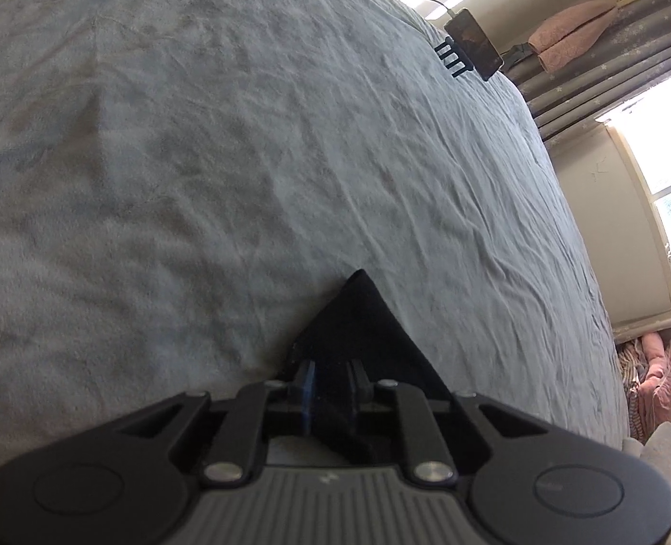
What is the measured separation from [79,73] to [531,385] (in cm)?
48.3

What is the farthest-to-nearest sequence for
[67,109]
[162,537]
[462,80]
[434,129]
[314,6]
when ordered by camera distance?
[462,80] > [434,129] > [314,6] > [67,109] > [162,537]

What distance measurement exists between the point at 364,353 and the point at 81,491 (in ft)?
0.503

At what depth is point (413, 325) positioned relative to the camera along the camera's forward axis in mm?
241

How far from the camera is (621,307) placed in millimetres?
1843

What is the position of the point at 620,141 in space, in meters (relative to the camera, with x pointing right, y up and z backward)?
(1.852, 0.862, -1.655)

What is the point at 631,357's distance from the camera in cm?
158.3

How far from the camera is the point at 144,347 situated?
0.393ft

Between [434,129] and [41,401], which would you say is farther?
[434,129]

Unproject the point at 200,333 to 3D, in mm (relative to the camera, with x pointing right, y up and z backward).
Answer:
(-55, -25, -139)

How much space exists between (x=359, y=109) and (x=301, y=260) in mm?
182

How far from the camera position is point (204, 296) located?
0.479ft

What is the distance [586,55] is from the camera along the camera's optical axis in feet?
4.982

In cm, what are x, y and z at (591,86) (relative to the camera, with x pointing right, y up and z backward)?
(159.7, 117.4, -158.2)

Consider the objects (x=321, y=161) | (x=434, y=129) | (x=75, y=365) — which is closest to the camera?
(x=75, y=365)

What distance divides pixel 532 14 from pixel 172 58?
7.927ft

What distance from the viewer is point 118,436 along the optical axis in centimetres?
6.4

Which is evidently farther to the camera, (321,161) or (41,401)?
(321,161)

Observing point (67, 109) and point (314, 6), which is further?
point (314, 6)

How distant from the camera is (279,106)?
0.225 meters

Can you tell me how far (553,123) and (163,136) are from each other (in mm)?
2401

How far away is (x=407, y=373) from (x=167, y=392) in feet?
0.440

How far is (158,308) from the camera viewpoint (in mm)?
130
